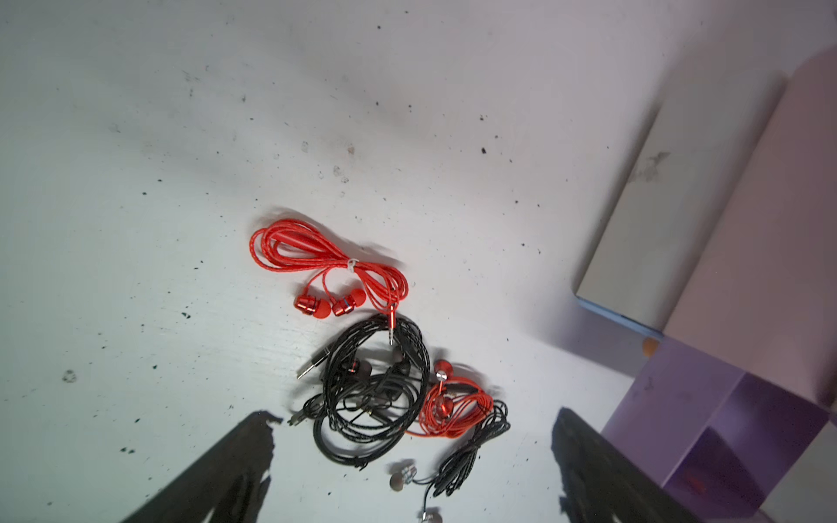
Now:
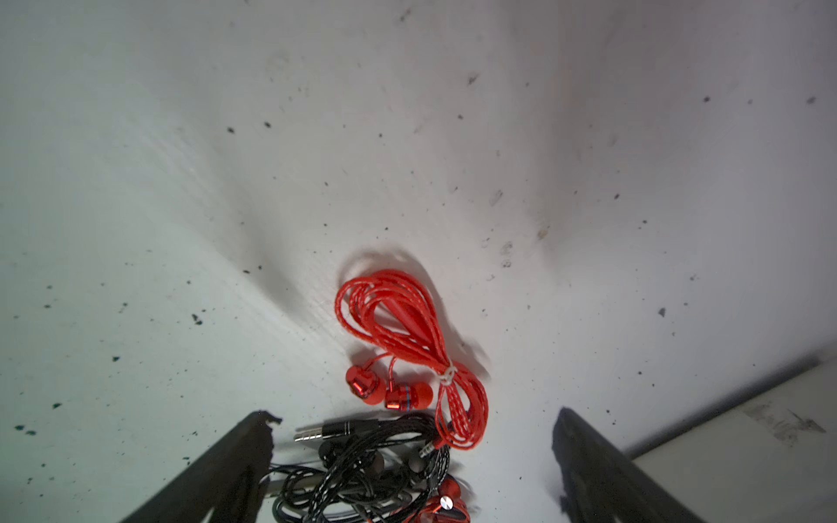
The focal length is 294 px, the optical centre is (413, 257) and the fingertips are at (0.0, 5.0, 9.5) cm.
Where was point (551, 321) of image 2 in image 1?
[410, 200]
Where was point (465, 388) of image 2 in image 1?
[374, 270]
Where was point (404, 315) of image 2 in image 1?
[299, 242]
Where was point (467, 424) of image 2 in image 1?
[386, 289]
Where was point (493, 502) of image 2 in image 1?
[503, 373]
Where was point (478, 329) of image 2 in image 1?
[364, 232]
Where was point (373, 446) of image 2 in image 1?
[349, 351]
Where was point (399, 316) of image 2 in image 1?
[296, 244]
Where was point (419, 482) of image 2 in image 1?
[409, 369]
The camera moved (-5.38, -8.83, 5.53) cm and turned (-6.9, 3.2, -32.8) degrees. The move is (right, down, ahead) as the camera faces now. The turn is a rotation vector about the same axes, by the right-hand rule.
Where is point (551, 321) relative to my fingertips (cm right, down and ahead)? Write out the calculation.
In image 1: (410, 200)
Lens distortion: small
Without the rotation = (410, 200) rotated by (6.9, -3.2, 32.8) degrees = (436, 167)
Shift in y = 167 - 321 = -154 px
Pixels from centre = 167 - 257 = -90 px
Depth = (focal length × move down - pixels from centre × move ahead) / shift = (294 × (-8.83) - (-90) × 5.53) / (-154) = (-2596.02 - (-497.7)) / (-154) = -2098.32 / (-154) = 13.6 cm
Right of the camera ≈ 6.4 cm
Down from the camera ≈ 2.8 cm
From the fingertips = (right, down, depth) - fingertips = (6.4, 2.8, 13.6) - (0.0, 5.0, 9.5) = (6.4, -2.2, 4.1) cm
Between the fingers? no
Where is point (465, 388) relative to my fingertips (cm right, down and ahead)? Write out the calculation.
In image 1: (374, 270)
Lens distortion: small
Without the rotation = (374, 270) rotated by (6.9, -3.2, 32.8) degrees = (367, 208)
Shift in y = 208 - 388 = -180 px
Pixels from centre = 208 - 257 = -49 px
Depth = (focal length × move down - pixels from centre × move ahead) / shift = (294 × (-8.83) - (-49) × 5.53) / (-180) = (-2596.02 - (-270.97)) / (-180) = -2325.05 / (-180) = 12.9 cm
Right of the camera ≈ 2.3 cm
Down from the camera ≈ 5.4 cm
From the fingertips = (right, down, depth) - fingertips = (2.3, 5.4, 12.9) - (0.0, 5.0, 9.5) = (2.3, 0.4, 3.4) cm
Between the fingers? no
